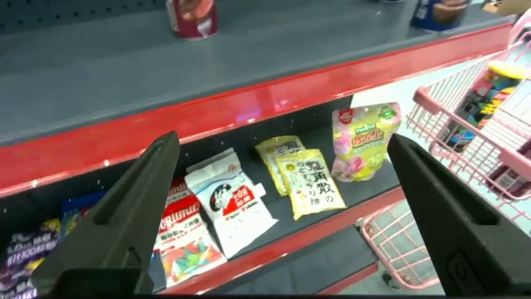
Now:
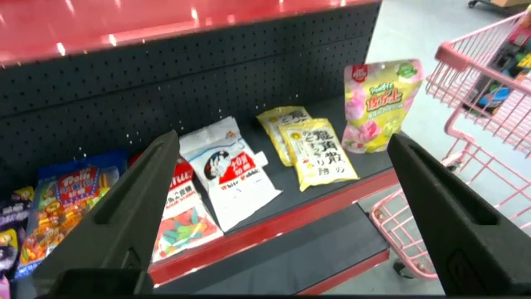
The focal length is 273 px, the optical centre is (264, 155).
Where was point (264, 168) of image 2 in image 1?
[262, 198]
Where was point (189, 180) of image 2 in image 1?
[197, 213]
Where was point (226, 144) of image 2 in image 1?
[229, 177]
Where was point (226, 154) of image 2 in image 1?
[228, 187]
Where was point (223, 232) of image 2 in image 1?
[227, 258]
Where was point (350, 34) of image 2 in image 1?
hidden
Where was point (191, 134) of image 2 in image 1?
[197, 169]
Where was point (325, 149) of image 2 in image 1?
[316, 180]
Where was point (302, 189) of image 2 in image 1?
[296, 218]
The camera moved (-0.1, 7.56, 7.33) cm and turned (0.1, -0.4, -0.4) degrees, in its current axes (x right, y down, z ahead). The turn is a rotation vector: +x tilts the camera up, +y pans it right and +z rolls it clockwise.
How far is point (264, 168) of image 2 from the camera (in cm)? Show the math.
Same point in image 1: (262, 198)
Lens distortion: small
Corrected for the turn = (262, 198) rotated by (-0.1, 0.4, 0.4) degrees = (264, 198)
Disparity in y = 198 − 168 = 30 px
Pixels from centre = 198 − 155 = 43 px
Depth = (focal length × move down − pixels from centre × move ahead) ÷ disparity = (273 × 7.56 − 43 × 7.33) ÷ 30 = (2063.88 − 315.19) ÷ 30 = 1748.69 ÷ 30 = 58.3 cm
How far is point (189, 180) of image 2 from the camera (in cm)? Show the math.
Same point in image 1: (197, 213)
Lens distortion: small
Corrected for the turn = (197, 213) rotated by (-0.1, 0.4, 0.4) degrees = (199, 213)
Disparity in y = 213 − 180 = 33 px
Pixels from centre = 213 − 155 = 58 px
Depth = (focal length × move down − pixels from centre × move ahead) ÷ disparity = (273 × 7.56 − 58 × 7.33) ÷ 33 = (2063.88 − 425.14) ÷ 33 = 1638.74 ÷ 33 = 49.7 cm
